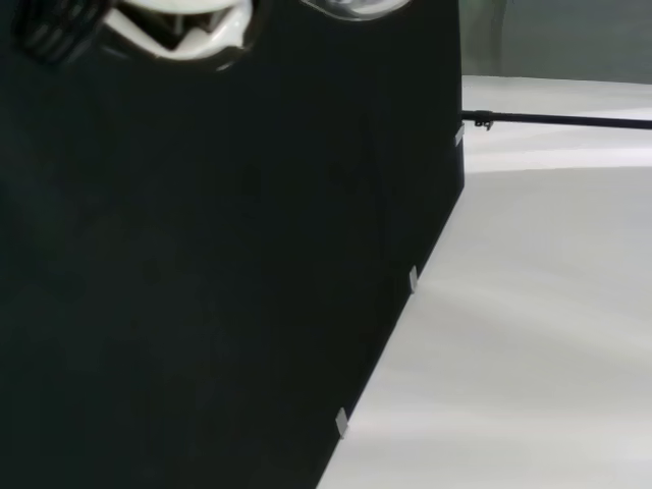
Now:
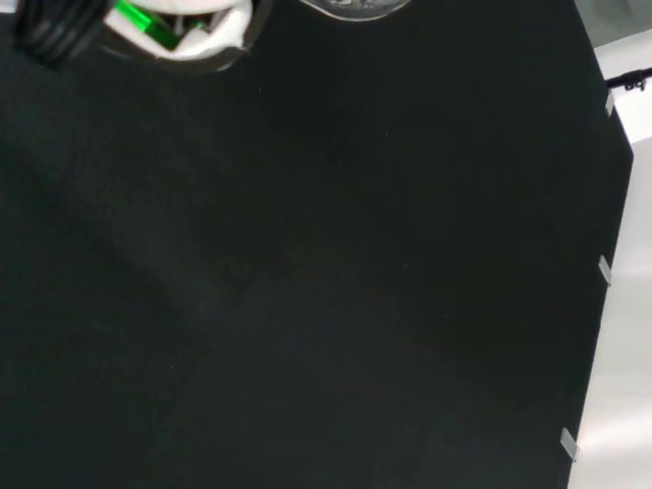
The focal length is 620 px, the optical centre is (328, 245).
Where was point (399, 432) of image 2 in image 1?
[202, 386]
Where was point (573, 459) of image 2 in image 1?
[341, 436]
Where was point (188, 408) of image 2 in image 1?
[3, 324]
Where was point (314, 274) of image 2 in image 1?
[165, 221]
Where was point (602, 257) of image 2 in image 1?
[414, 267]
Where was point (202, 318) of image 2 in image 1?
[40, 238]
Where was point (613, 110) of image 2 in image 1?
[461, 141]
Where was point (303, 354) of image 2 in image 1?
[133, 295]
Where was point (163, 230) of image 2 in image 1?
[23, 138]
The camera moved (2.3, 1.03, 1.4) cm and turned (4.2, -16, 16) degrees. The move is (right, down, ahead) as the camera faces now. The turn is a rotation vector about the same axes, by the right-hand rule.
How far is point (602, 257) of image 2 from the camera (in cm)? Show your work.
Match in image 1: (414, 267)
Lens distortion: small
With the camera's turn undone = (414, 267) rotated by (-4.2, 16, -16) degrees = (611, 264)
Shift in x = 611 - 602 = 9 px, too small to triangulate
Estimated depth ≈ 84.5 cm
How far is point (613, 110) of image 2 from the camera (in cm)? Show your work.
Match in image 1: (461, 141)
Lens distortion: small
With the camera's turn undone = (461, 141) rotated by (-4.2, 16, -16) degrees = (621, 118)
Shift in x = 621 - 613 = 8 px, too small to triangulate
Estimated depth ≈ 94.2 cm
